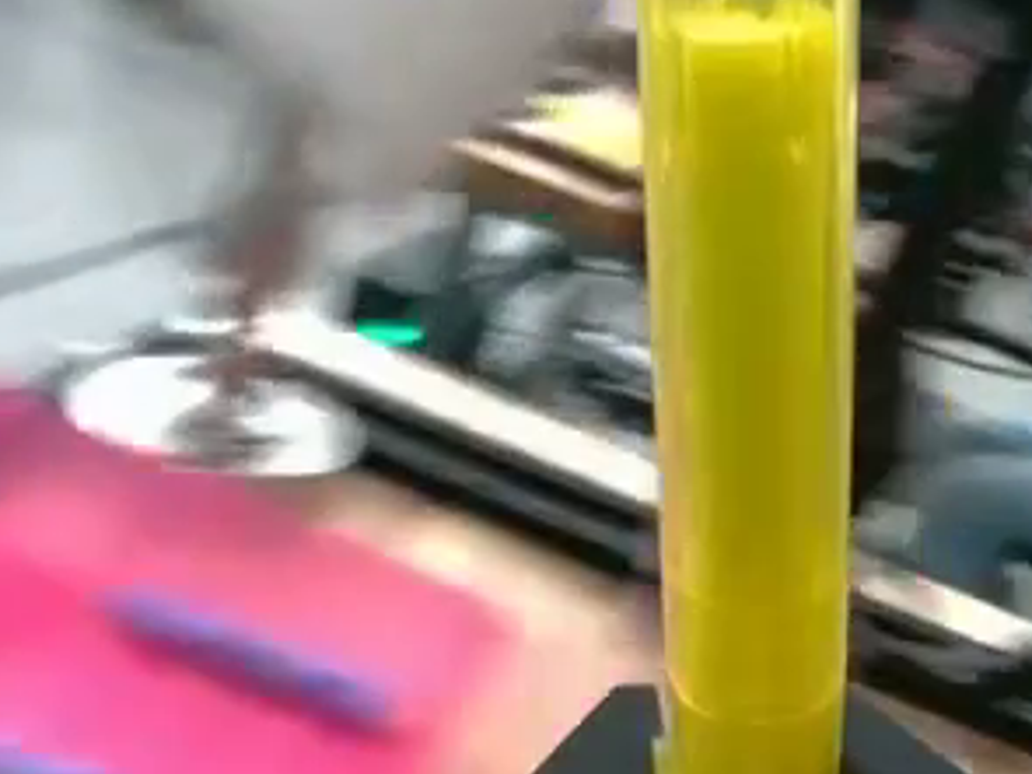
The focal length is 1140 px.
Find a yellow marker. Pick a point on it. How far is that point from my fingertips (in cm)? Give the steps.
Where the fingertips would meet: at (748, 752), depth ≈ 11.0 cm
Yellow marker: at (743, 439), depth ≈ 7.0 cm
Forward = object depth - fingertip depth = 7.0 - 11.0 = -4.0 cm
Right of the fingertips ≈ -0.4 cm
Down from the fingertips ≈ -2.6 cm
Distance = √(forward² + right² + down²) = √((-4.0)² + (-0.4)² + (-2.6)²) = 4.8 cm
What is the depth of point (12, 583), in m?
0.46
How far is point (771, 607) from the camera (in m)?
0.07
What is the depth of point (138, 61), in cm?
453.7
